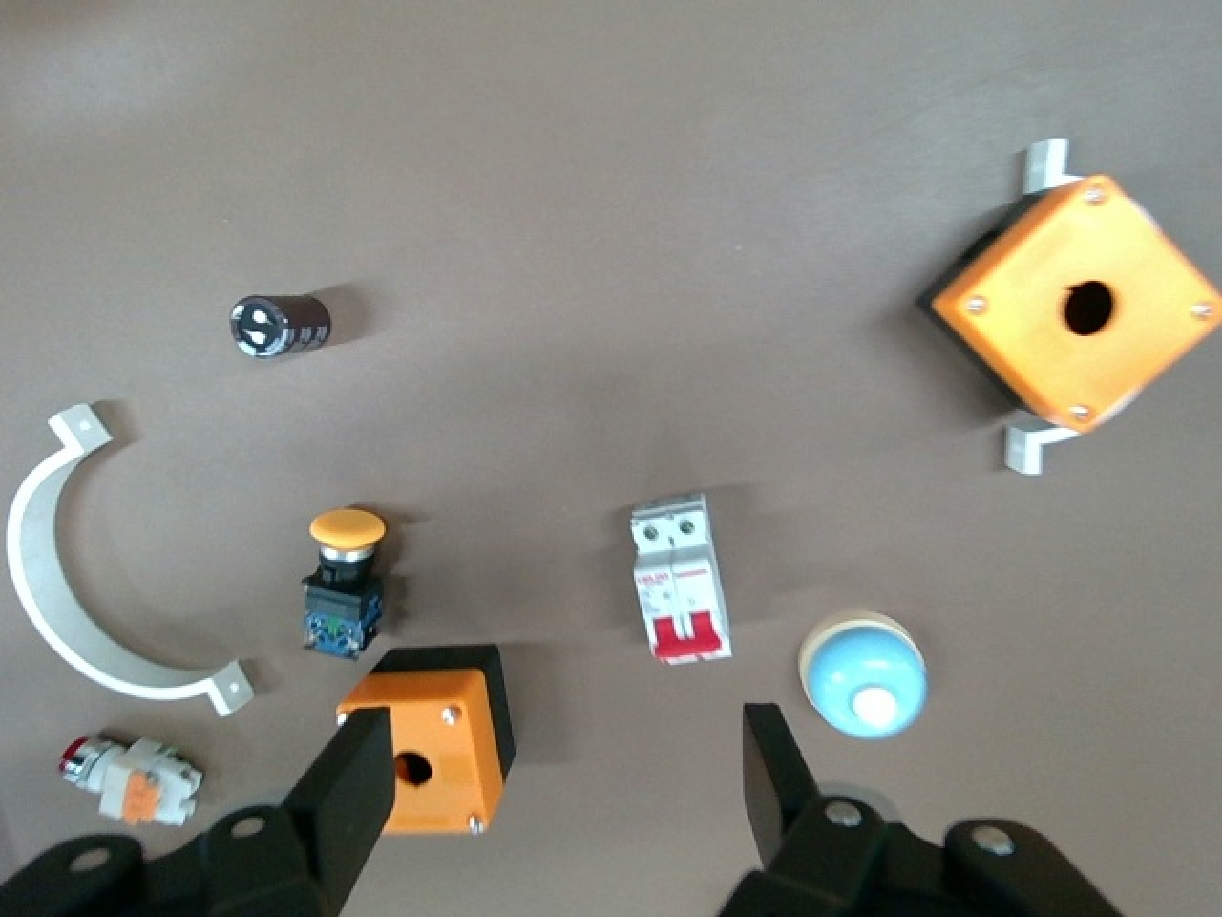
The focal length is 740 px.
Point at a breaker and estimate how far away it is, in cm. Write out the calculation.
Pixel: (676, 558)
Endpoints: (663, 499), (692, 661)
Apparent size = √((692 − 663)² + (661 − 499)²) = 165 px
True size ≈ 8.1 cm
Depth = focal length × true size / apparent size = 740 × 8.1 / 165 = 36.3 cm
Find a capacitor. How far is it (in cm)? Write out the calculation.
Pixel: (270, 325)
Endpoints: (232, 328), (329, 325)
Apparent size = √((329 − 232)² + (328 − 325)²) = 97 px
True size ≈ 4.8 cm
Depth = focal length × true size / apparent size = 740 × 4.8 / 97 = 36.6 cm
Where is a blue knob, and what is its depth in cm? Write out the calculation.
Pixel: (860, 663)
Endpoints: (845, 619), (884, 735)
Apparent size = √((884 − 845)² + (735 − 619)²) = 122 px
True size ≈ 6.0 cm
Depth = focal length × true size / apparent size = 740 × 6.0 / 122 = 36.4 cm
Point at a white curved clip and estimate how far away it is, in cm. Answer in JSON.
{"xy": [65, 625], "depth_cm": 46.0}
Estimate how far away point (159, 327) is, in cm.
41.8
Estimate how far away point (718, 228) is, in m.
0.366
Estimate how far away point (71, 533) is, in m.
0.457
